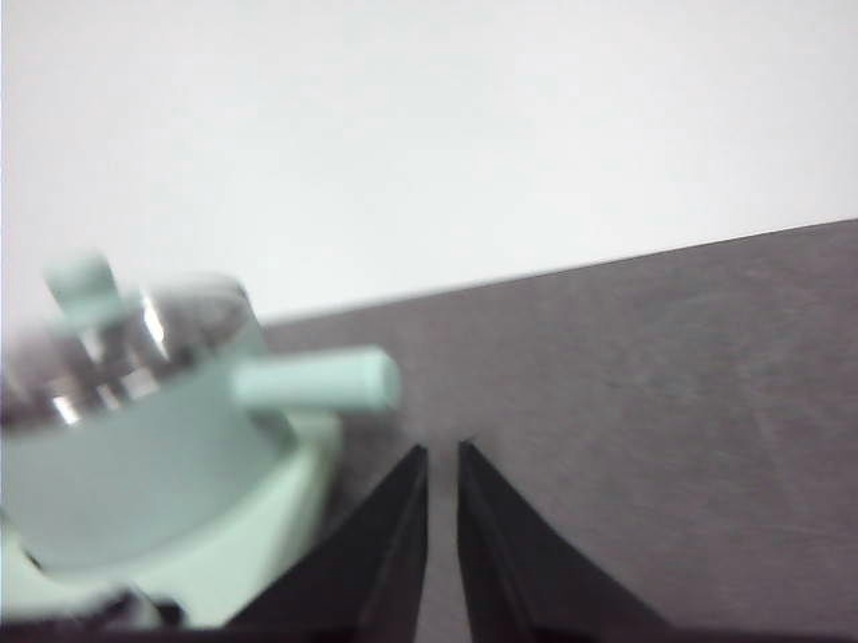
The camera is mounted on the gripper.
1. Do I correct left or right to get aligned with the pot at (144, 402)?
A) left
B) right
A) left
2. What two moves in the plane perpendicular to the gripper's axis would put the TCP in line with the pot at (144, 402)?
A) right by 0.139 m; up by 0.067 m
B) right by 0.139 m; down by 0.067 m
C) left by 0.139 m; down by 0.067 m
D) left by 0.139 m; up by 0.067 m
C) left by 0.139 m; down by 0.067 m
